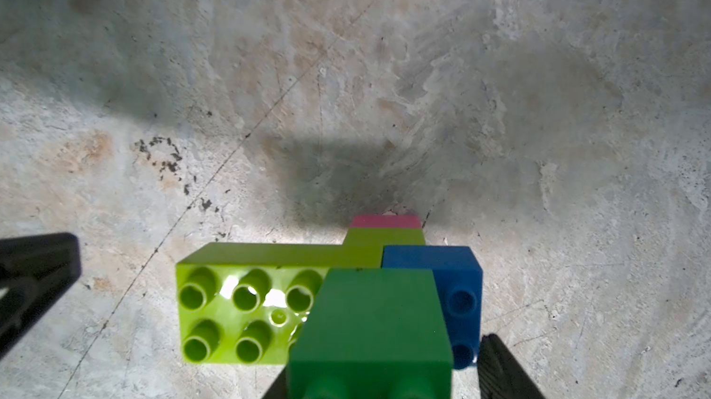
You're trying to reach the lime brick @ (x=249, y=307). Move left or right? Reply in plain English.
Compared with the jaws, the lime brick @ (x=249, y=307) is off to the left.
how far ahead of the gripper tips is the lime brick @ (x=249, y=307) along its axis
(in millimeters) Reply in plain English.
For the fingertips to be even with the lime brick @ (x=249, y=307), the arm must advance 8 mm.
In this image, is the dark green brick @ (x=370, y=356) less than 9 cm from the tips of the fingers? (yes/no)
yes
